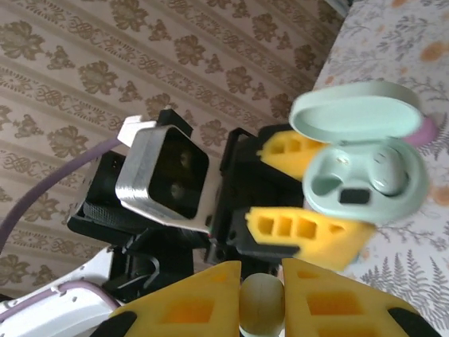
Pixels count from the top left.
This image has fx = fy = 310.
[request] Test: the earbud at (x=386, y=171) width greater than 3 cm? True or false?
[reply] False.
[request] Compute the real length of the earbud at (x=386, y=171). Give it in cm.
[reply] 2.2 cm.
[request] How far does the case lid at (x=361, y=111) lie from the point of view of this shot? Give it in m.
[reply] 0.146 m.
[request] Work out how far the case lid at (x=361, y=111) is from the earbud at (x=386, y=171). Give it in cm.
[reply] 3.1 cm.
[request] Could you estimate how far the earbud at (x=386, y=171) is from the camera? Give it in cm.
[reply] 13.5 cm.
